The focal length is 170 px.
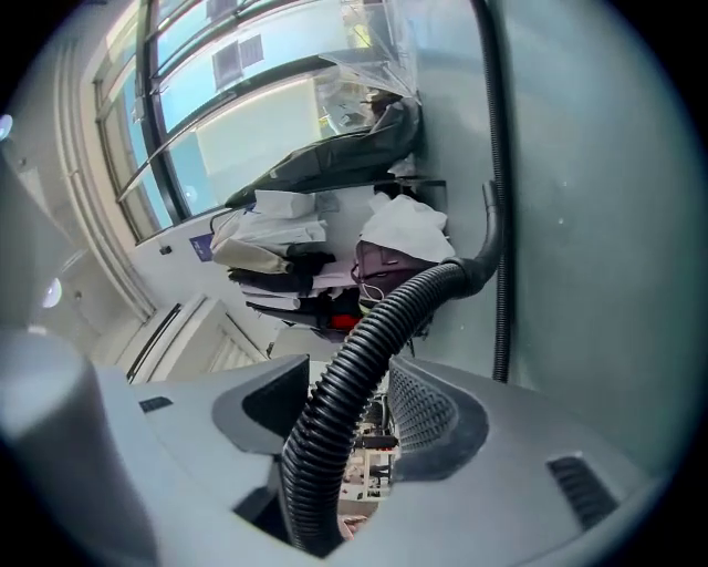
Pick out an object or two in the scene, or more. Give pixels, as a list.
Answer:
- hose (365, 356)

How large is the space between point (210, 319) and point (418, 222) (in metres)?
2.49

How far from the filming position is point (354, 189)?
3.357 ft

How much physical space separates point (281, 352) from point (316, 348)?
0.44 meters

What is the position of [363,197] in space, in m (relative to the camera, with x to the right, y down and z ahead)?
(0.075, -0.538, 1.052)

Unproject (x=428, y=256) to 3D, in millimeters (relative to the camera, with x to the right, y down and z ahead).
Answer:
(291, -83, 601)

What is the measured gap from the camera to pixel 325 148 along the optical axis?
67.7 centimetres

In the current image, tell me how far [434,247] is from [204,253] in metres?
2.06

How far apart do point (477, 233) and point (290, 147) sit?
1.52 metres

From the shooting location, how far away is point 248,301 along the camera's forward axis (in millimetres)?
1207

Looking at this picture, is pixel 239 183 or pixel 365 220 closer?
pixel 365 220

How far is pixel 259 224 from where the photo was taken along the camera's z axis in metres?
1.02

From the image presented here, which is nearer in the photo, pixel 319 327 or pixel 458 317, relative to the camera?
pixel 458 317

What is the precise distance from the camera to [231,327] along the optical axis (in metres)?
2.20

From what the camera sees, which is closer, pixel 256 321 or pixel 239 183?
pixel 239 183

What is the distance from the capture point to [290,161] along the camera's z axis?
725mm

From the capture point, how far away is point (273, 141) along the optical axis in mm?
1121

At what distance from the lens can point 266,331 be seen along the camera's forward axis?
7.445ft
